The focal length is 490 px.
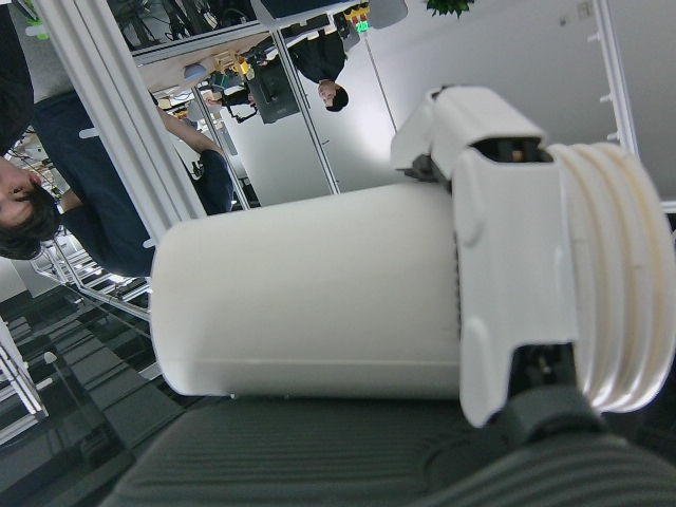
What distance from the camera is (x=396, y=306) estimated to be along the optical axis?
112 mm

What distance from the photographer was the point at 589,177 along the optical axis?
101mm

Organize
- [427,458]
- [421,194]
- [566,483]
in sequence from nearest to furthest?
1. [566,483]
2. [427,458]
3. [421,194]

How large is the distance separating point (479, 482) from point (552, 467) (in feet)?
0.040

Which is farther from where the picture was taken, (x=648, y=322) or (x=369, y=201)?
(x=369, y=201)

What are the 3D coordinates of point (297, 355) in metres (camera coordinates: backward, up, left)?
(-0.120, -0.024, 0.010)

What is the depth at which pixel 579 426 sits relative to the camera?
0.085 meters

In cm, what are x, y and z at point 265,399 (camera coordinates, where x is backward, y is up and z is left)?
(-12.8, -3.7, 1.9)

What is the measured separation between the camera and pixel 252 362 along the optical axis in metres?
0.124

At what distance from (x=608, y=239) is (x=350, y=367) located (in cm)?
6.2

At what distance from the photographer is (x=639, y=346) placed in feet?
0.330

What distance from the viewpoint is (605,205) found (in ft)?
0.326

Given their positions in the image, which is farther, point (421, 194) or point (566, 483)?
point (421, 194)

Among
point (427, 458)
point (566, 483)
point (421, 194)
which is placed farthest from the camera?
point (421, 194)

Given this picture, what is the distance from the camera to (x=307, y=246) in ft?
0.401

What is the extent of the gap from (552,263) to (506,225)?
0.036ft

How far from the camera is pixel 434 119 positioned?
0.372 ft

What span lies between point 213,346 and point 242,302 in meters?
0.015

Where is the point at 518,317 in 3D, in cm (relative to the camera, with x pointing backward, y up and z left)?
(-8.9, -1.1, -3.2)

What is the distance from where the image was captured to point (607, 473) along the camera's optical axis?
0.259ft

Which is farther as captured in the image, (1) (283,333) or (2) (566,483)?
(1) (283,333)

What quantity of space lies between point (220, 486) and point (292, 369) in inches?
1.21

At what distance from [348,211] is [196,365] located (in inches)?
2.25
